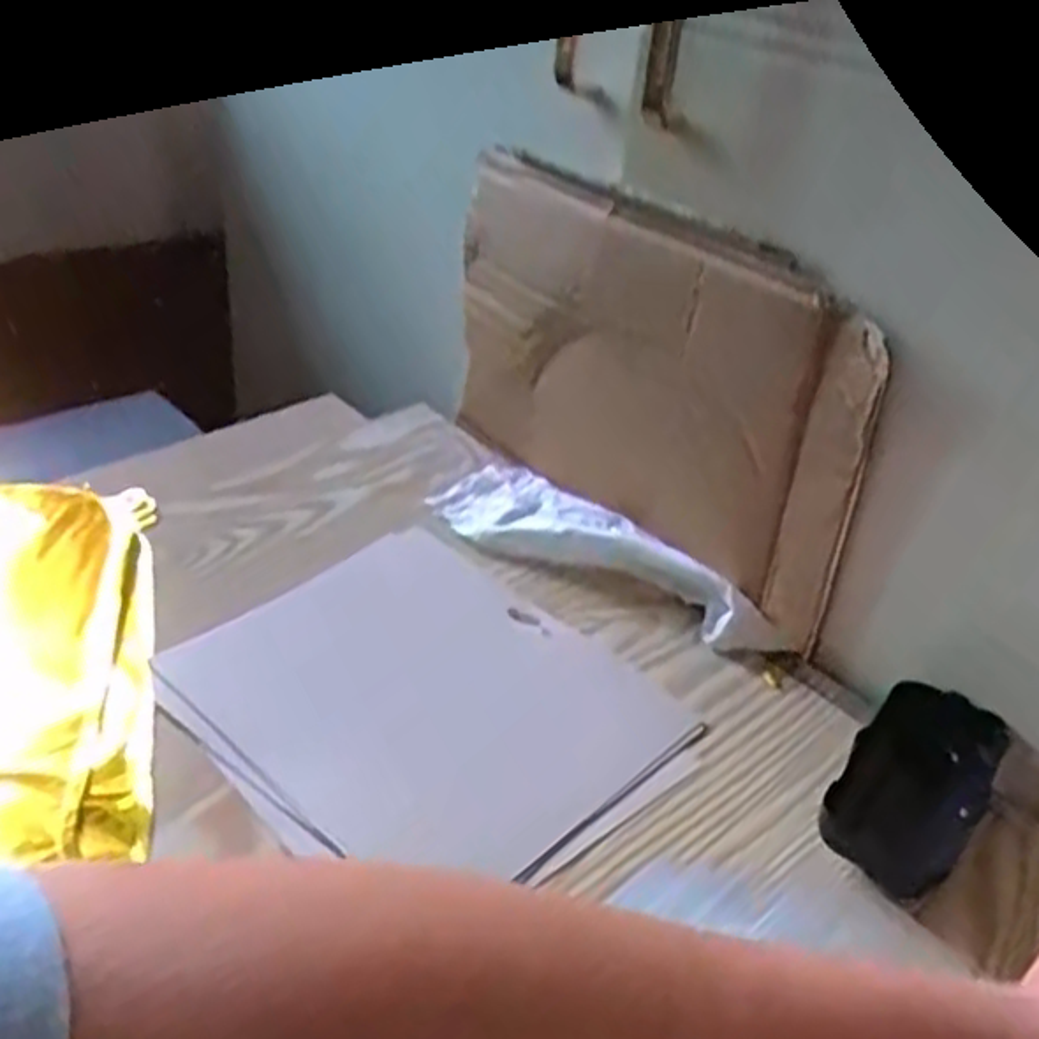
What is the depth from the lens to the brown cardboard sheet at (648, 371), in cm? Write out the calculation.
Edge pixels: (465, 229), (858, 500)
True span across the line of sight ≈ 25.8 cm
Apparent span = √((858 - 465)² + (500 - 229)²) = 477 px
Focal length ≈ 1060 px
Depth = focal length · true span / apparent span = 1060 · 25.8 / 477 = 57.3 cm
